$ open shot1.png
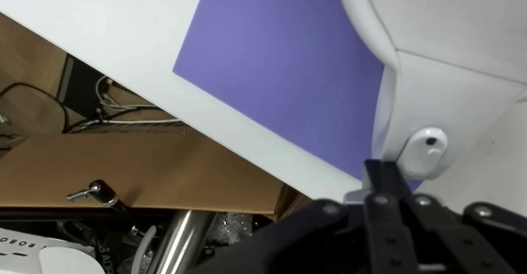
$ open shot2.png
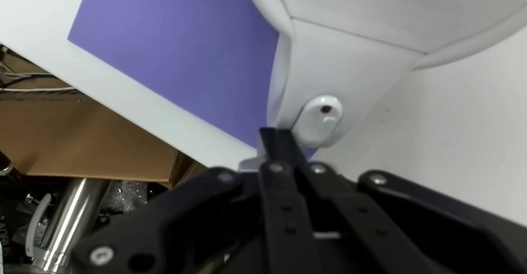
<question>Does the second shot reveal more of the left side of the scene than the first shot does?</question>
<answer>No.</answer>
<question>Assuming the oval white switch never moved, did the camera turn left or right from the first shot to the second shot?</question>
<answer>Right.</answer>
